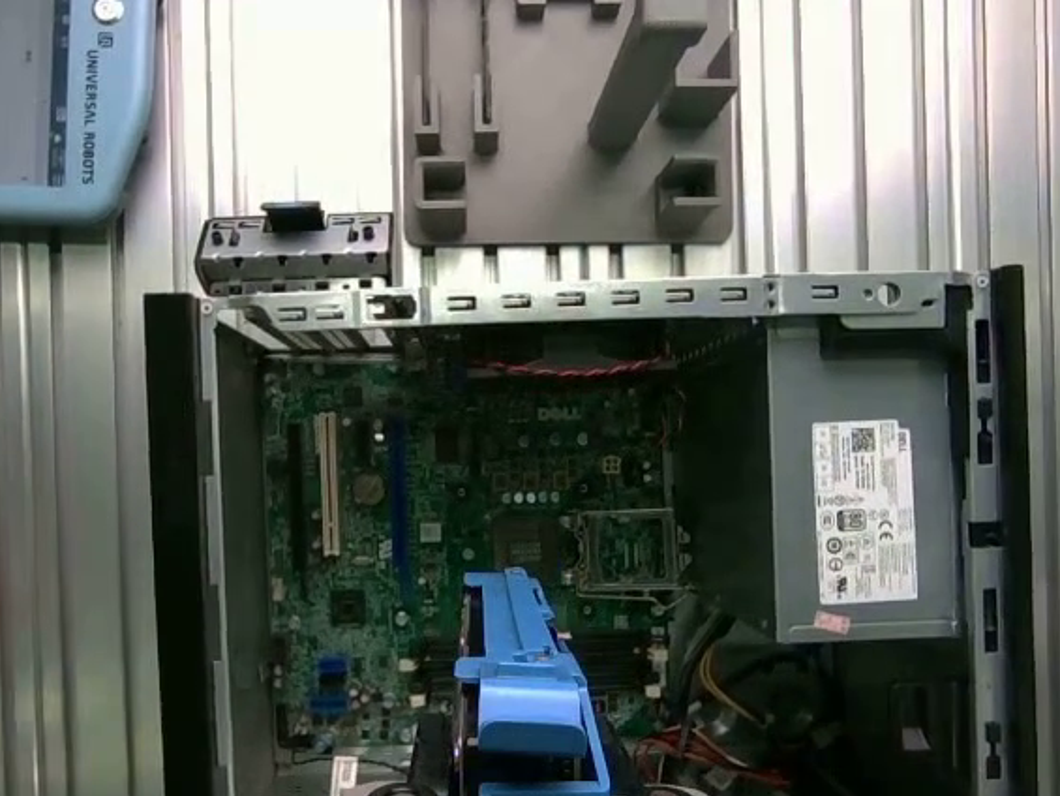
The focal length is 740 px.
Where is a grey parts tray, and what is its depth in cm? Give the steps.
Pixel: (569, 121)
Endpoints: (407, 123), (731, 119)
Size in pixels = √((731 − 407)² + (123 − 119)²) = 324 px
Real size ≈ 20.6 cm
Depth = focal length × real size / size in pixels = 740 × 20.6 / 324 = 47.0 cm
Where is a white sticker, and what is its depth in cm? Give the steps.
Pixel: (862, 459)
Endpoints: (860, 421), (869, 601)
Size in pixels = √((869 − 860)² + (601 − 421)²) = 180 px
Real size ≈ 7.7 cm
Depth = focal length × real size / size in pixels = 740 × 7.7 / 180 = 31.7 cm
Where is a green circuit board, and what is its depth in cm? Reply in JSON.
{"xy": [415, 479], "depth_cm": 45.4}
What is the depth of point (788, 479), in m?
0.315
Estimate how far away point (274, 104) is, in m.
0.469
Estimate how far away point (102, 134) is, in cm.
43.4
